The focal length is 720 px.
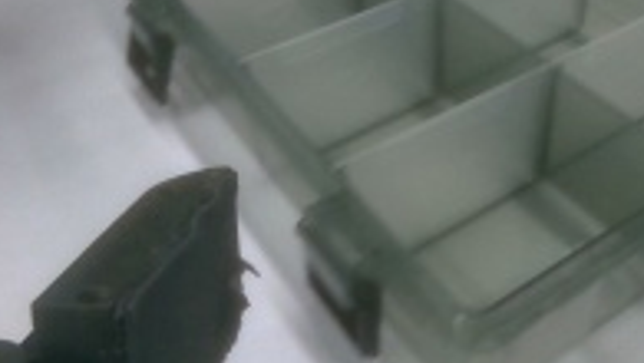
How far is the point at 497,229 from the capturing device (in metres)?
0.19

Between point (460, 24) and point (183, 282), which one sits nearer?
point (183, 282)

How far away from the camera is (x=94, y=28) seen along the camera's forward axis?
291mm

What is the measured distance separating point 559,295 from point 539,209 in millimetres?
65

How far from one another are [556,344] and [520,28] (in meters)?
0.12

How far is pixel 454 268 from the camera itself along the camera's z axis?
18.5 cm

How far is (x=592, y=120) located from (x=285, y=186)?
0.09m

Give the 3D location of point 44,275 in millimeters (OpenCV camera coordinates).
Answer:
(-74, 25, 206)

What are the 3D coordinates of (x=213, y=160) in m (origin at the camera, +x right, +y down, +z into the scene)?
(-0.033, -0.007, 0.229)

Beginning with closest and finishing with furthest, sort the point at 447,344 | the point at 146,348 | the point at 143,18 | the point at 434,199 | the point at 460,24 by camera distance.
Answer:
the point at 146,348 < the point at 447,344 < the point at 434,199 < the point at 460,24 < the point at 143,18

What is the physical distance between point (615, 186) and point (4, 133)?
0.636 ft

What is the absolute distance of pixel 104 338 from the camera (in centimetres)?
6.8

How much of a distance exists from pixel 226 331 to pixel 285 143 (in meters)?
0.08

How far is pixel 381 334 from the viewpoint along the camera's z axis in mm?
160

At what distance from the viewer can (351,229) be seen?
0.15m

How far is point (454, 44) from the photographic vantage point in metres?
0.21

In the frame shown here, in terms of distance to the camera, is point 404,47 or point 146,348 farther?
point 404,47

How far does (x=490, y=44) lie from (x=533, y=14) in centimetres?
4.8

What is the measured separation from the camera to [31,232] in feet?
0.71

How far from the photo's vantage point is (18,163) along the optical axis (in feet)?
0.79

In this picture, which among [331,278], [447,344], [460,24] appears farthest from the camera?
[460,24]

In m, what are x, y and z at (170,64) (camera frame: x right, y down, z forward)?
(-0.047, -0.037, 0.233)

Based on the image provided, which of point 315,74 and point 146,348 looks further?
point 315,74
